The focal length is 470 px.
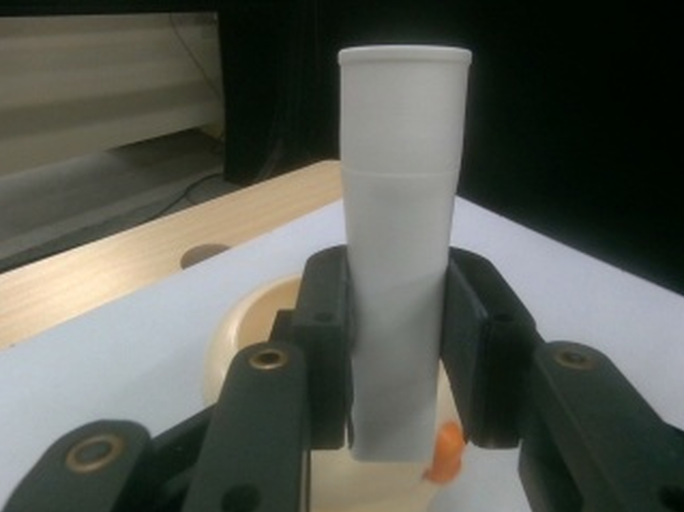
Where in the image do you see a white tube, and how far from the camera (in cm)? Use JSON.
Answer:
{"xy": [402, 230], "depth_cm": 8.6}

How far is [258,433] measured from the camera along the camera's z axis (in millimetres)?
55

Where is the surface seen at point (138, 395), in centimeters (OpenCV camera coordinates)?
(-11.2, 7.6, 25.5)

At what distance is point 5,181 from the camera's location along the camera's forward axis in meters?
1.61

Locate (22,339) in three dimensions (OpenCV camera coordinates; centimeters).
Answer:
(-20.8, 5.5, 30.3)

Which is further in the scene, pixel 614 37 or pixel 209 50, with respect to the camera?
pixel 209 50

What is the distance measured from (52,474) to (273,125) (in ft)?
4.51

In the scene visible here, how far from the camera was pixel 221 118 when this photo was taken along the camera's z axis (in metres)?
1.71

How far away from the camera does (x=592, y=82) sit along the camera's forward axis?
0.58 meters

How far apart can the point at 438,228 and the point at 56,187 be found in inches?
72.92

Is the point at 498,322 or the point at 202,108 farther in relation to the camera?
the point at 202,108

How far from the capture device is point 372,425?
0.10 meters

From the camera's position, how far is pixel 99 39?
126.4 centimetres

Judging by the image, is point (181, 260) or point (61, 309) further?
point (181, 260)

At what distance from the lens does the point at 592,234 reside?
654 mm

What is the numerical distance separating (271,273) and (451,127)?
0.28 metres

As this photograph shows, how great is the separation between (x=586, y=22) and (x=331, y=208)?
41.5 centimetres

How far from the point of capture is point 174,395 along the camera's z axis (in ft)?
0.84
